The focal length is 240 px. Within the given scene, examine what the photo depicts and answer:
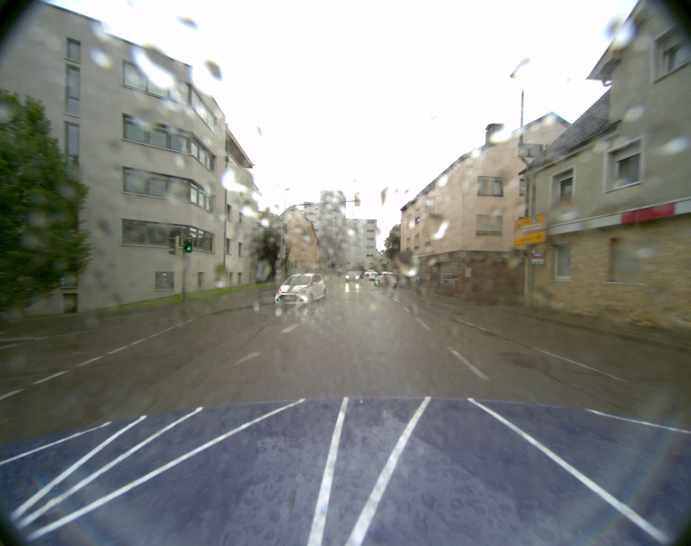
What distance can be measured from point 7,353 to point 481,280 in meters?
21.1

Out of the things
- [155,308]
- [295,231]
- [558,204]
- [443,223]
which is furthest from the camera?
[295,231]

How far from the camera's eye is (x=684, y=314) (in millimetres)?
6403

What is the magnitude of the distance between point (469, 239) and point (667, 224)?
994 cm

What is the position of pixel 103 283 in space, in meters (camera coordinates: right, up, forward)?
(-13.18, -0.41, 13.11)

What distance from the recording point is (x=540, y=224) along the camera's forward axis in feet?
33.3

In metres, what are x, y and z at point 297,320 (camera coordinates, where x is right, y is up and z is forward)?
(-1.78, -1.62, 8.78)

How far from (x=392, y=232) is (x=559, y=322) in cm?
4413

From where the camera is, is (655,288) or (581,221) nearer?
(655,288)

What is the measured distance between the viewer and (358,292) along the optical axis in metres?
17.9

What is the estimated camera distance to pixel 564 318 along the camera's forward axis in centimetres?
929

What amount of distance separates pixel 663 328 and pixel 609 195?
4340 mm

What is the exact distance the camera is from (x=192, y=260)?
50.2 feet

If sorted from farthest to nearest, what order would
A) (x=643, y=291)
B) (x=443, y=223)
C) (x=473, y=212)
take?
1. (x=443, y=223)
2. (x=473, y=212)
3. (x=643, y=291)

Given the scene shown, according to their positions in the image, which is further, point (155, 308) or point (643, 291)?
point (155, 308)

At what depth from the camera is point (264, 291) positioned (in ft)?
55.4

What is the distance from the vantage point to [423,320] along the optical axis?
8511mm

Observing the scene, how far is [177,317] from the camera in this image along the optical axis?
9.80 meters

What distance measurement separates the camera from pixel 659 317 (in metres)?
6.90

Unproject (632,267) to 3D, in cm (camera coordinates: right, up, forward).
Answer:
(910, 27, 772)

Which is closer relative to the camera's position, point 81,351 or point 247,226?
point 81,351

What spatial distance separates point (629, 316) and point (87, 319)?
19.1m

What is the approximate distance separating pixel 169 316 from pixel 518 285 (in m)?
20.8
